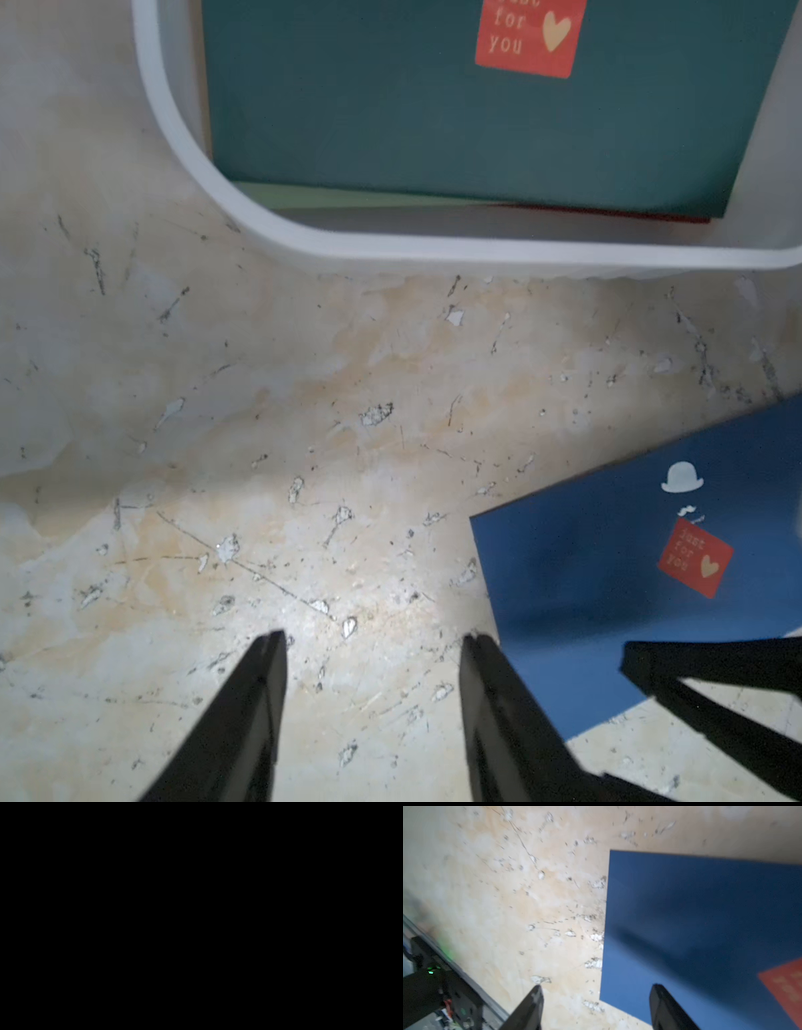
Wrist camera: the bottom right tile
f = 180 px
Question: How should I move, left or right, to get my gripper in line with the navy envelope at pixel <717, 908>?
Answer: right

